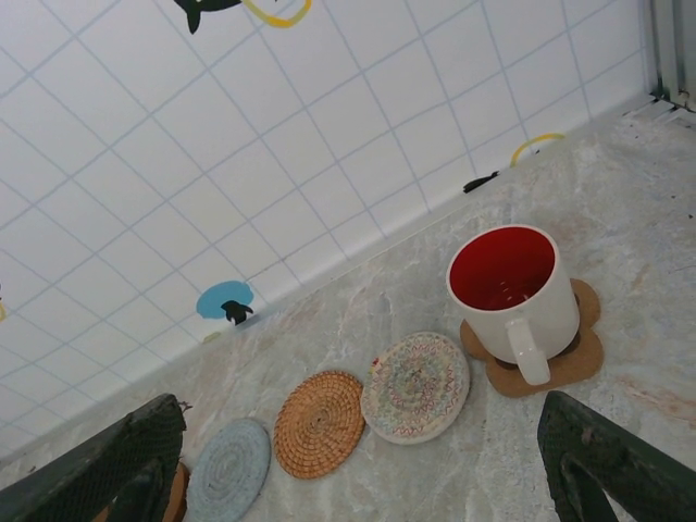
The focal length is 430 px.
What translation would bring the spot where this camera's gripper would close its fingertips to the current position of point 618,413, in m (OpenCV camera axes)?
(0.182, 0.071, 0.196)

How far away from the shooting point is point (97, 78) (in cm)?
42.6

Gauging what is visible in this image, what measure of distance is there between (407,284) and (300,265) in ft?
0.595

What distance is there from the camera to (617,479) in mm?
67

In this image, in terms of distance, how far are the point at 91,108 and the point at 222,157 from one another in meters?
0.138

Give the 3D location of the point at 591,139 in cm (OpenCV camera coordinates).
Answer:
(27.3, -13.9, 48.2)

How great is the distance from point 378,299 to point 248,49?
0.300m

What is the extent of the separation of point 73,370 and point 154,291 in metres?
0.214

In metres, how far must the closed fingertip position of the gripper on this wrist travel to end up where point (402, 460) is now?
0.288

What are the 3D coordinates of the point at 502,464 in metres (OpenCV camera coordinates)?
(0.110, 0.148, 0.308)

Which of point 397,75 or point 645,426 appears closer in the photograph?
point 645,426

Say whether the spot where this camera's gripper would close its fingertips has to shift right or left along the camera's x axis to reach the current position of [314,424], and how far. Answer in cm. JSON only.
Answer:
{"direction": "left", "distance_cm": 3.8}

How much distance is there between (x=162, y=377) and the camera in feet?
2.042

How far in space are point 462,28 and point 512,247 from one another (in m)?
0.256

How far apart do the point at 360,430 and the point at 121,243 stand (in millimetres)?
383

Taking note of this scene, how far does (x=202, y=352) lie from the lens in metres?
0.642

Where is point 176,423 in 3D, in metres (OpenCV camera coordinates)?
(-0.039, 0.036, 0.094)

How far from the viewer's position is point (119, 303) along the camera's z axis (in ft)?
1.955

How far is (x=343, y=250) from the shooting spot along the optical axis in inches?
23.55

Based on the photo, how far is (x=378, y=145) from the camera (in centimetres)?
51.3

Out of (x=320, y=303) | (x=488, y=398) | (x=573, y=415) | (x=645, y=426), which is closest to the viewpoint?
(x=573, y=415)

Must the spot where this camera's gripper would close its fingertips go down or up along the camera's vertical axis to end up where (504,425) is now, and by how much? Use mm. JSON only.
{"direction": "down", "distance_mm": 92}

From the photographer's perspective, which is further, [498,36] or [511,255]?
[498,36]

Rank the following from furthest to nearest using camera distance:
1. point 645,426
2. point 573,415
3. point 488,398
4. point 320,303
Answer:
point 320,303, point 488,398, point 645,426, point 573,415

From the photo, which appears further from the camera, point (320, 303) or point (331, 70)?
point (320, 303)

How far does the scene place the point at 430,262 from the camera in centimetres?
48.8

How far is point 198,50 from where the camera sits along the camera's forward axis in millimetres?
424
